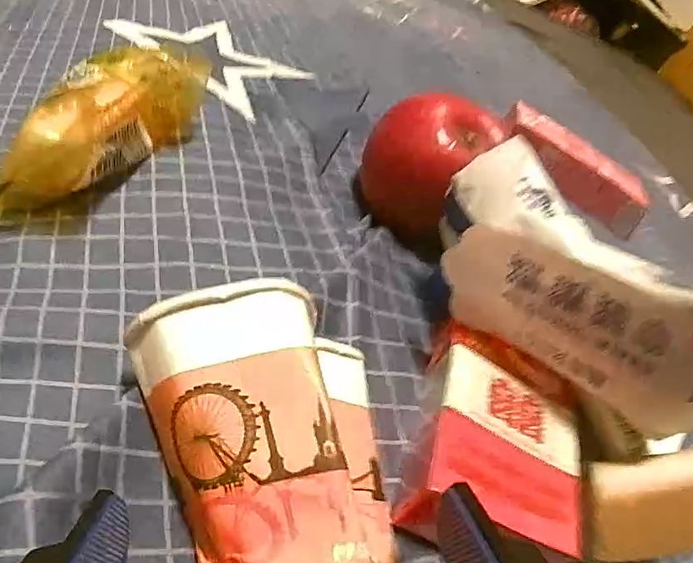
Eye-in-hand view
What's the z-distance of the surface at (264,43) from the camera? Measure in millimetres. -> The camera is 350 mm from the surface at (264,43).
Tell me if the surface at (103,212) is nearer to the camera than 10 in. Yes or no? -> yes
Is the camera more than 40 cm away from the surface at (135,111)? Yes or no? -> no
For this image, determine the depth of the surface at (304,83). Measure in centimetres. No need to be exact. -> About 32 cm.
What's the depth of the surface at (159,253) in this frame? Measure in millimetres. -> I'd say 172 mm.
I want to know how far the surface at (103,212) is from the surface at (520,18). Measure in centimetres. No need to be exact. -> About 105 cm, straight-line.
